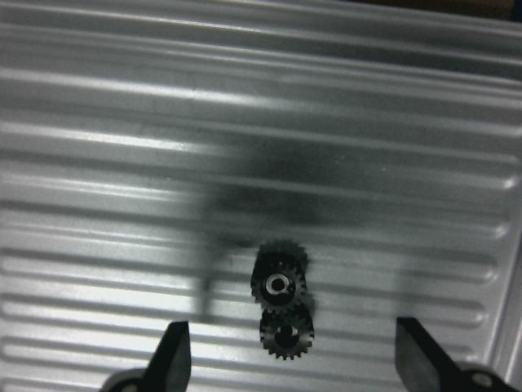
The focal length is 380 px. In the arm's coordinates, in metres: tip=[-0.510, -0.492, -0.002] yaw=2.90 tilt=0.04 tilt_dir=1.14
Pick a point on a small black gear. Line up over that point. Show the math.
Small black gear: pixel (287, 334)
Going straight down, the gripper lands at: (290, 332)
Offset right in the image ≈ -0.002 m
Offset up in the image ≈ 0.004 m
Image right, in the arm's axes = (cos(yaw), sin(yaw)) = (cos(2.90), sin(2.90)) = (-0.971, 0.239)
Image up, in the arm's axes = (-sin(yaw), cos(yaw)) = (-0.239, -0.971)
Move = offset right × image right + offset up × image up = -0.002 × (-0.971, 0.239) + 0.004 × (-0.239, -0.971) = (0.001, -0.004) m
Goal = tip + move = (-0.510, -0.492) + (0.001, -0.004) = (-0.509, -0.496) m
Distance to move = √(0.001² + (-0.004)²) = 0.004 m
Lined up before moving (within 0.02 m)? 0.004 < 0.02, so yes
